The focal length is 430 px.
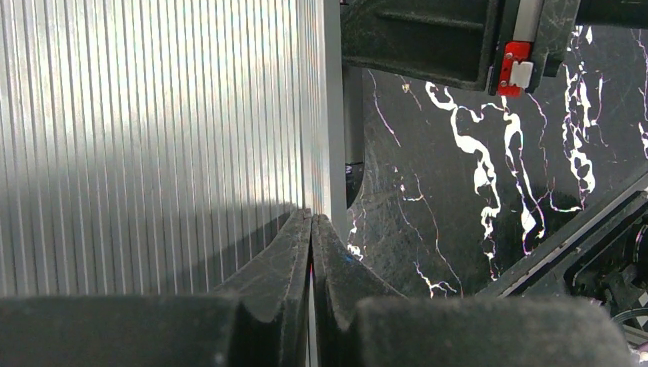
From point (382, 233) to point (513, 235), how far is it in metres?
0.121

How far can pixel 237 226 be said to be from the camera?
141 millimetres

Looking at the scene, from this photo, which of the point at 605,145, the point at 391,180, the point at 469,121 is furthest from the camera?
the point at 605,145

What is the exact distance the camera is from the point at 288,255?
103 mm

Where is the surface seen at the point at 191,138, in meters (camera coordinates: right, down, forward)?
(-0.041, -0.014, 0.133)

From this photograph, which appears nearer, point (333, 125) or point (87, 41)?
point (87, 41)

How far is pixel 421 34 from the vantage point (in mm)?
170

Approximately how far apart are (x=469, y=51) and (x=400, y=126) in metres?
0.121

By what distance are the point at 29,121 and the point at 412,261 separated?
240 mm

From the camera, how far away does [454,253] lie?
31.2 cm

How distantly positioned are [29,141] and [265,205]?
7.0cm

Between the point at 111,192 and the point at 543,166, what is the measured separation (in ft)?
1.067

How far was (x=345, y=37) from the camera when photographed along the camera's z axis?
0.185 m

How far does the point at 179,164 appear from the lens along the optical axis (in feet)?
0.432

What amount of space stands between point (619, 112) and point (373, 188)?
26.4cm

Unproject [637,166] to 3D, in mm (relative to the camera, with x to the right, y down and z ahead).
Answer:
(291, -16, 401)

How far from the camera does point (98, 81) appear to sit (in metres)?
0.120

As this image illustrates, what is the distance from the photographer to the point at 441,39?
167 millimetres

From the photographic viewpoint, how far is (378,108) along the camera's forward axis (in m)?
0.276

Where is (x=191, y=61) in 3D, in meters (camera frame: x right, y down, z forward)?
(-0.040, -0.037, 0.130)

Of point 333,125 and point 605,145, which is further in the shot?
point 605,145

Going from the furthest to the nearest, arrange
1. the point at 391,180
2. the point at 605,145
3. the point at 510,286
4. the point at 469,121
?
1. the point at 605,145
2. the point at 510,286
3. the point at 469,121
4. the point at 391,180
